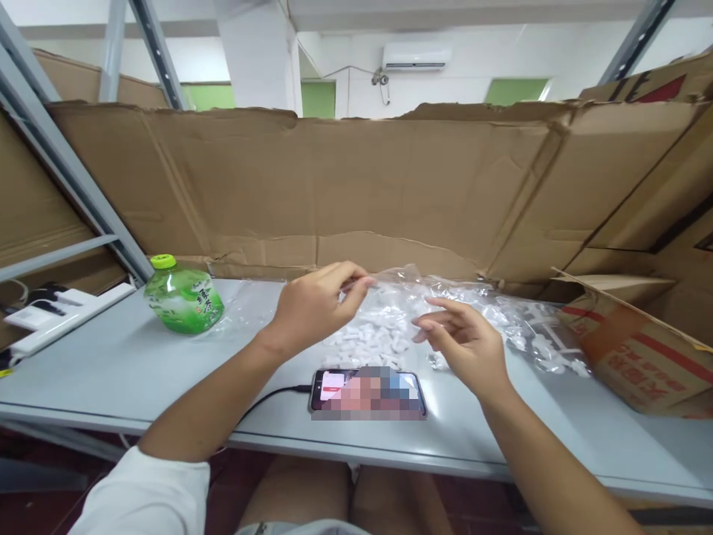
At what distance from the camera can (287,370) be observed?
0.37m

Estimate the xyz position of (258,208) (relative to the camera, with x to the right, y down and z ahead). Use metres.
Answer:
(-0.222, -0.174, 0.508)

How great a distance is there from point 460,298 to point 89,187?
805mm

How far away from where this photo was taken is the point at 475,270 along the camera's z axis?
574 mm

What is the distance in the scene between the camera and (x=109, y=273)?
557 millimetres

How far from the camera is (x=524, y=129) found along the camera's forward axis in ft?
1.28

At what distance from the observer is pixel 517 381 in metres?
0.41

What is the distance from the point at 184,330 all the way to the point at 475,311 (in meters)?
0.48

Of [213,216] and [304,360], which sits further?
[213,216]

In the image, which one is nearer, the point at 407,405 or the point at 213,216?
the point at 407,405

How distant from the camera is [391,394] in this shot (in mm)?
324

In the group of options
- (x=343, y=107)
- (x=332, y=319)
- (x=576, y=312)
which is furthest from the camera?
(x=343, y=107)

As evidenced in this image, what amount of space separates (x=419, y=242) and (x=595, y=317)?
340 millimetres

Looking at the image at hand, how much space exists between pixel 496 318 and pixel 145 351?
2.176 ft

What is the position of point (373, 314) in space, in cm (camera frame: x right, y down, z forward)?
(3.3, 12.3, 47.5)

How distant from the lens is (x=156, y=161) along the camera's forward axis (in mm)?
431

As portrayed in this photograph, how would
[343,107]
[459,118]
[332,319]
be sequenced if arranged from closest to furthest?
1. [332,319]
2. [459,118]
3. [343,107]

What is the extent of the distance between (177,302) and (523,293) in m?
0.75

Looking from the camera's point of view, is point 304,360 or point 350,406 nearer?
point 350,406

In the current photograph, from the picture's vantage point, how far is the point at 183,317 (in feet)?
1.25

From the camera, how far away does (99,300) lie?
466 mm

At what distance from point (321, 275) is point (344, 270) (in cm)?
2.3

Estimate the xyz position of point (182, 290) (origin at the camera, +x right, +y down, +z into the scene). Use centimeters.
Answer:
(-28.5, 5.0, 36.0)
